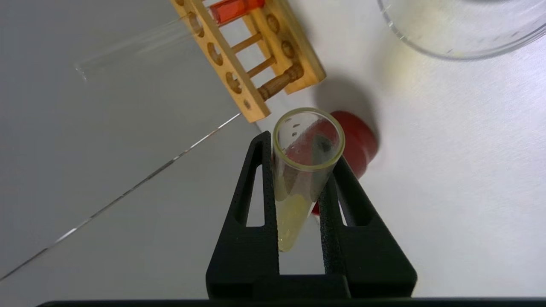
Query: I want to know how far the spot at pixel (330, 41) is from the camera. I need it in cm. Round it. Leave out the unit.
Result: 26
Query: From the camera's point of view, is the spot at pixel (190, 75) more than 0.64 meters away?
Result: No.
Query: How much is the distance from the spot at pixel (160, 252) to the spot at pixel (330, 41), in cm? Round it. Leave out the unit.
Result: 38
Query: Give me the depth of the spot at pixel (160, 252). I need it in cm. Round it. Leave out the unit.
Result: 42
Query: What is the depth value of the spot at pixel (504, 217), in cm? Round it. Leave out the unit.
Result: 23
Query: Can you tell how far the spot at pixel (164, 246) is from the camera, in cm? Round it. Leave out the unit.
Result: 42
